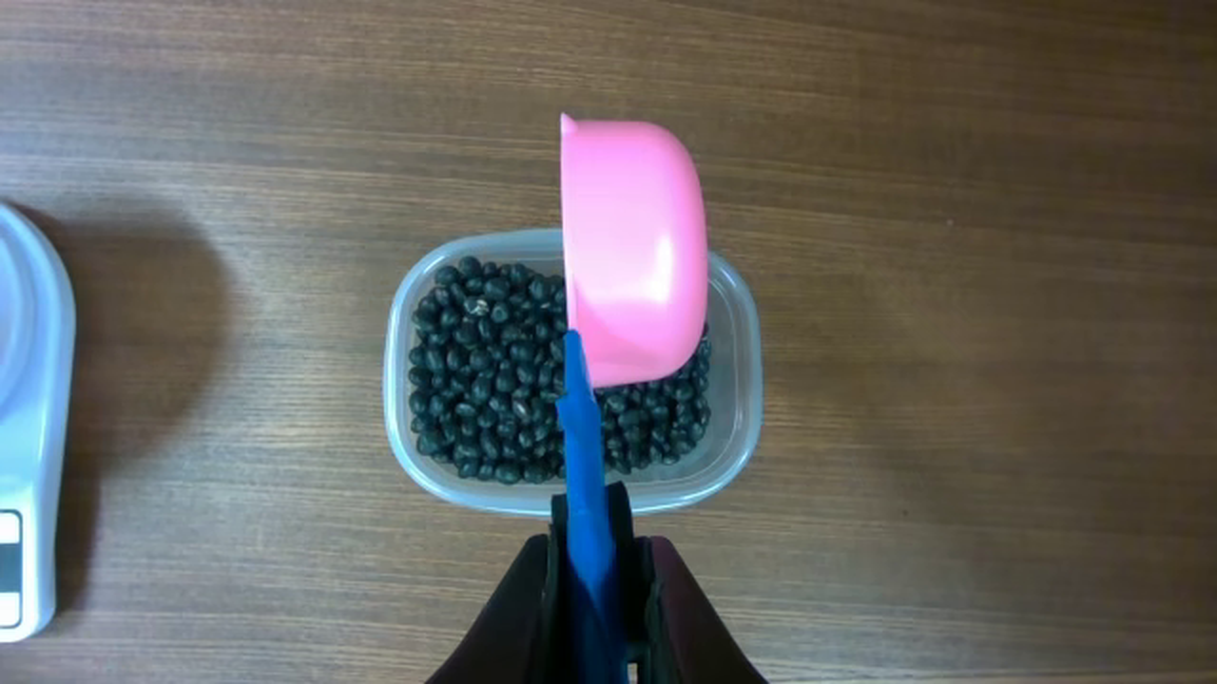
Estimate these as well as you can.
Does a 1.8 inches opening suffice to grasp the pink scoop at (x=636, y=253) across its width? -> yes
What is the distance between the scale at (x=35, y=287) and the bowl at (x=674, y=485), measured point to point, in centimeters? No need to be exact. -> 32 centimeters
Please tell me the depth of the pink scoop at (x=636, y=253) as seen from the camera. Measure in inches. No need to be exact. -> 5 inches or so.
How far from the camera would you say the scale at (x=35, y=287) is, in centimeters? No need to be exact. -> Close to 29 centimeters.
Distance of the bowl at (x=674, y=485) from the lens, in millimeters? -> Roughly 261 millimeters.
